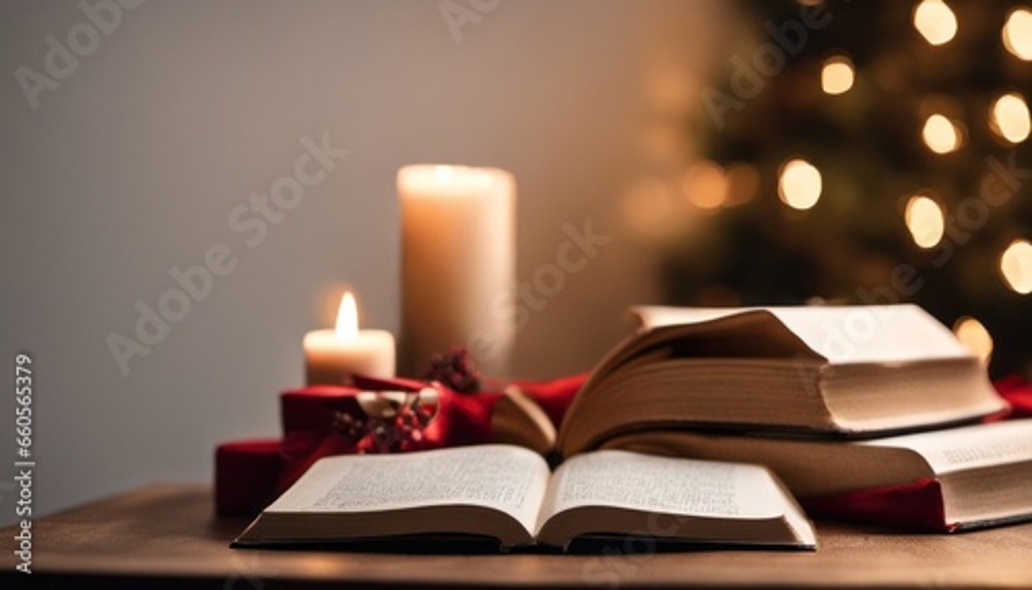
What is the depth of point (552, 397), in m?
1.106
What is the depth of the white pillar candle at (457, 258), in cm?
122.1
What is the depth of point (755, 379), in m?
0.970
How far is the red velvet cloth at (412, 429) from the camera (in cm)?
103.3
